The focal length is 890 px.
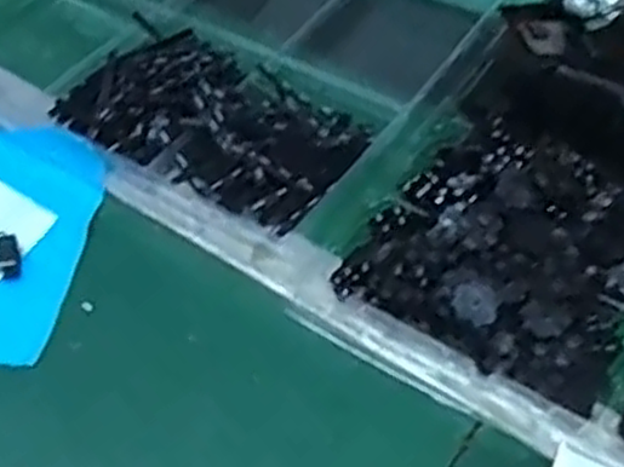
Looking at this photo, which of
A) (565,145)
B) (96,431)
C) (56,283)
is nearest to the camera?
(96,431)

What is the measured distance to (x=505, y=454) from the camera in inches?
17.21

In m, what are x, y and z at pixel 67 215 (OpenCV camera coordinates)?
(-0.145, -0.010, 0.516)

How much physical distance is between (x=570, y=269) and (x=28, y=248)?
0.30 metres

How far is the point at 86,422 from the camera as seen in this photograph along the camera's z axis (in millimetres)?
443

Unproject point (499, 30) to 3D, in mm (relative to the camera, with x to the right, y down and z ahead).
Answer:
(128, -139, 622)

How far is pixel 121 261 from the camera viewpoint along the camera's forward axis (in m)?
0.50

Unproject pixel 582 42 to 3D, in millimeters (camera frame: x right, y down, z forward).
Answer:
(180, -128, 613)

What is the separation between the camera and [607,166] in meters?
0.53

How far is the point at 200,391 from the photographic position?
1.500 ft

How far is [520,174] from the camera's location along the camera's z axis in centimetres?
49.7

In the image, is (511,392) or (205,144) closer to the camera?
(511,392)

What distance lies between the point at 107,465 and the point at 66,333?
0.08 m

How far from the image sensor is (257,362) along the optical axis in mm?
465

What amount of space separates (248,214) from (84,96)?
141 mm

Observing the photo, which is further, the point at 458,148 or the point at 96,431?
the point at 458,148

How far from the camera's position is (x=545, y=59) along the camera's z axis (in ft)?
1.99

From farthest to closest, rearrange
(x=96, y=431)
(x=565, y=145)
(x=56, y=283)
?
1. (x=565, y=145)
2. (x=56, y=283)
3. (x=96, y=431)

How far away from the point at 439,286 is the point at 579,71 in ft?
0.72

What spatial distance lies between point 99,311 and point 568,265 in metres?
0.25

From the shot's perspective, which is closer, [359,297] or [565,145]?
[359,297]

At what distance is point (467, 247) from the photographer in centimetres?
47.5

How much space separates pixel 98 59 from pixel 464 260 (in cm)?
28.0
